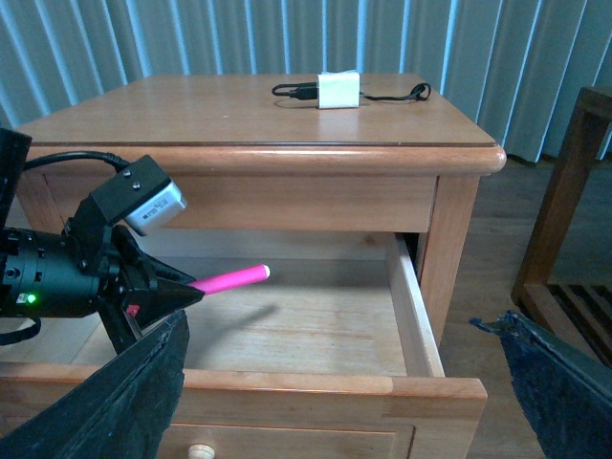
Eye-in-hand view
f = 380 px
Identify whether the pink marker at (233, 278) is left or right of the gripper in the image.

left

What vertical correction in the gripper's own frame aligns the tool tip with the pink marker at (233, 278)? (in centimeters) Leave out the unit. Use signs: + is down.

14.1

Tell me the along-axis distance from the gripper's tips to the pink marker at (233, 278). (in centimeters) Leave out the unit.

20.6

